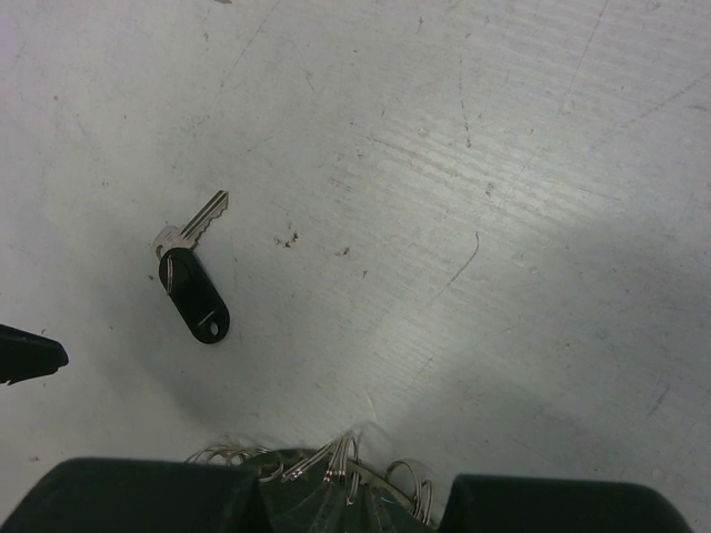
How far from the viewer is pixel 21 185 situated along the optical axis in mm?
248

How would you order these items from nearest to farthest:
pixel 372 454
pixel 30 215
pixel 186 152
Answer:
1. pixel 372 454
2. pixel 186 152
3. pixel 30 215

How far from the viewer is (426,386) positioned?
15.1cm

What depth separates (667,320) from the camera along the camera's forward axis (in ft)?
0.391

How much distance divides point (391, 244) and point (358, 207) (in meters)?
0.018

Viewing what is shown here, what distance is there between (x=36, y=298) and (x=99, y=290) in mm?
58

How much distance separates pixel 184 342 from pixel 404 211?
11.9cm

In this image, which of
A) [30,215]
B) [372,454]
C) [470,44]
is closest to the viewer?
[470,44]

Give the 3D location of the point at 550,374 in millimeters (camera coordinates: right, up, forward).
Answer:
(60, -34, 133)

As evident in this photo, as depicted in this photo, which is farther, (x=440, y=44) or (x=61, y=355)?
(x=61, y=355)

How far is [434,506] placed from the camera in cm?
15.3

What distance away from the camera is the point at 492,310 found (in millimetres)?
139

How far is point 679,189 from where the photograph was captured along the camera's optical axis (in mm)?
116

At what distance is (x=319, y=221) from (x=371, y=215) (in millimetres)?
21

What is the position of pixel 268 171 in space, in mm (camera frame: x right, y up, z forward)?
(-34, 37, 172)

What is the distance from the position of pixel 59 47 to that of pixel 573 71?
9.63 inches

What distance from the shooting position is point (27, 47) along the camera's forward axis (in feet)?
0.776

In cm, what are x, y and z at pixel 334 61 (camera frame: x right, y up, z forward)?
(-0.7, 7.3, 15.6)

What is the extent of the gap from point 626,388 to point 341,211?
10.5 centimetres

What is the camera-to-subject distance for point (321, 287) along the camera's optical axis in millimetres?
166

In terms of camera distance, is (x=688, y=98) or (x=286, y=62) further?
(x=286, y=62)

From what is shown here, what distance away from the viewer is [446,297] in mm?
145

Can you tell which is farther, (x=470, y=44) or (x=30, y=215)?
(x=30, y=215)
